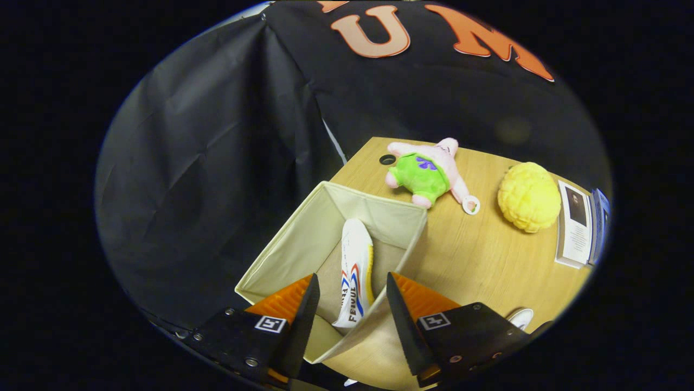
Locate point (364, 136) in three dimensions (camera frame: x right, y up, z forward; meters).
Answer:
(0.064, 0.393, 0.856)

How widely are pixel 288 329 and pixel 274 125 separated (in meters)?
0.83

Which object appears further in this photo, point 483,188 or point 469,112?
point 469,112

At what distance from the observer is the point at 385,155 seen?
57.9 centimetres

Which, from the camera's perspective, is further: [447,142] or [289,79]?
[289,79]

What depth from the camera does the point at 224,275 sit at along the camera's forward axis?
2.200ft

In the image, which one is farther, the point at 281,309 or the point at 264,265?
the point at 264,265

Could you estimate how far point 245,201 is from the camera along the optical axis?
27.15 inches

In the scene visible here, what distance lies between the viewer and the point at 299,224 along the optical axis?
27.4cm

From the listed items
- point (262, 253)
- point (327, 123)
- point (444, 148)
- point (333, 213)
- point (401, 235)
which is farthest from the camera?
point (327, 123)

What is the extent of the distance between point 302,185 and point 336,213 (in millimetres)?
613

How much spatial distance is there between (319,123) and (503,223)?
2.937 feet

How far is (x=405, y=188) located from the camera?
0.45 meters

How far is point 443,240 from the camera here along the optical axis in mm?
324

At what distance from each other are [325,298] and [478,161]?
0.60 metres

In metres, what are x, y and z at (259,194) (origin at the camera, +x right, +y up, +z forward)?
(-0.414, 0.045, 0.730)

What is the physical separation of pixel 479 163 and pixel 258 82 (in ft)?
3.02

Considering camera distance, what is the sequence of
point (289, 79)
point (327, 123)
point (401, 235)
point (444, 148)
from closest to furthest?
point (401, 235) < point (444, 148) < point (289, 79) < point (327, 123)

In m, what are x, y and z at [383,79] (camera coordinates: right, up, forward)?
(0.122, 0.548, 0.524)

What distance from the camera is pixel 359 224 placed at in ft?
1.03

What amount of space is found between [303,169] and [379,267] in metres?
0.70

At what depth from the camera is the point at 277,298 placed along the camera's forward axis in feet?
0.31

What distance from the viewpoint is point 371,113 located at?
27.94 inches
